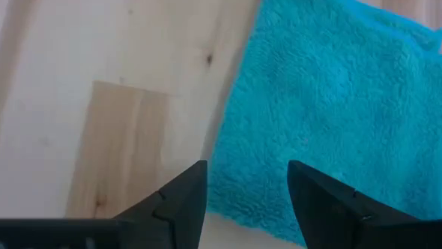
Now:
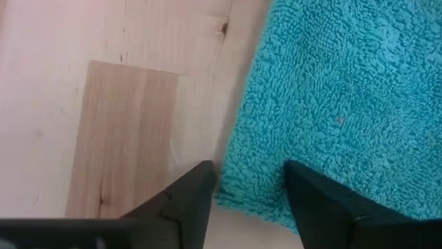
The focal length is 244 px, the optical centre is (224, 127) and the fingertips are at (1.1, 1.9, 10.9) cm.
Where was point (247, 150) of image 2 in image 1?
[224, 161]
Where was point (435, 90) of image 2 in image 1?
[376, 117]
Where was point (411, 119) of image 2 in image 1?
[358, 140]
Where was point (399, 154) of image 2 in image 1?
[351, 168]
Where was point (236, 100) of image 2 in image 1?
[217, 120]
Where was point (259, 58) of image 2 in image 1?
[236, 87]
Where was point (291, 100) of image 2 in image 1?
[263, 121]
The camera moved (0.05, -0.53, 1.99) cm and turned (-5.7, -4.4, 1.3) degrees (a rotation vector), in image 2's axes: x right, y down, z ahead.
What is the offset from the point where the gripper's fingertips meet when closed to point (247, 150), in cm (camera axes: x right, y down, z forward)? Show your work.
Match in image 1: (224, 161)
Lens distortion: small
Without the rotation = (224, 161) rotated by (5.7, 4.4, -1.3) degrees = (243, 136)
Shift in y = 136 − 150 = -14 px
Pixels from centre = 136 − 127 = 9 px
Depth = (focal length × move down − pixels from centre × move ahead) / shift = (244 × (-0.53) − 9 × 1.99) / (-14) = (-129.32 − 17.91) / (-14) = -147.23 / (-14) = 10.5 cm
Right of the camera = (x − centre x) × depth / focal length = (247 − 224) × 10.5 / 244 = 1.0 cm
Down from the camera = (y − centre y) × depth / focal length = (150 − 127) × 10.5 / 244 = 1.0 cm
From the fingertips = (right, down, depth) − fingertips = (1.0, 1.0, 10.5) − (1.1, 1.9, 10.9) = (-0.1, -0.9, -0.4) cm
If I closed now, would that point be between the fingertips? yes
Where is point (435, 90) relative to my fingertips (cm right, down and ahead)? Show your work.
Match in image 1: (376, 117)
Lens distortion: small
Without the rotation = (376, 117) rotated by (5.7, 4.4, -1.3) degrees = (405, 87)
Shift in x = 405 − 435 = -30 px
Pixels from centre = 405 − 224 = 181 px
Depth = (focal length × move right − pixels from centre × move ahead) / shift = (244 × 0.05 − 181 × 1.99) / (-30) = (12.2 − 360.19) / (-30) = -347.99 / (-30) = 11.6 cm
Right of the camera ≈ 10.2 cm
Down from the camera ≈ -1.8 cm
From the fingertips = (right, down, depth) − fingertips = (10.2, -1.8, 11.6) − (1.1, 1.9, 10.9) = (9.1, -3.7, 0.7) cm
If I closed now, would that point be between the fingertips? no
